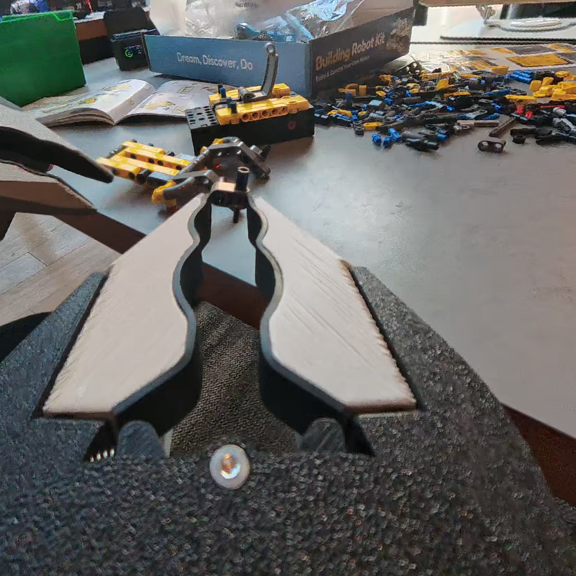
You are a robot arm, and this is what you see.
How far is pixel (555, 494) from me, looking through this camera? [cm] 14.3 centimetres
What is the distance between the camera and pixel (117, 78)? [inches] 20.4 inches
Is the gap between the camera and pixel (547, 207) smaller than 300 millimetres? Yes
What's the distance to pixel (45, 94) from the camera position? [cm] 44.8 centimetres
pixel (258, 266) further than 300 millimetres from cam No
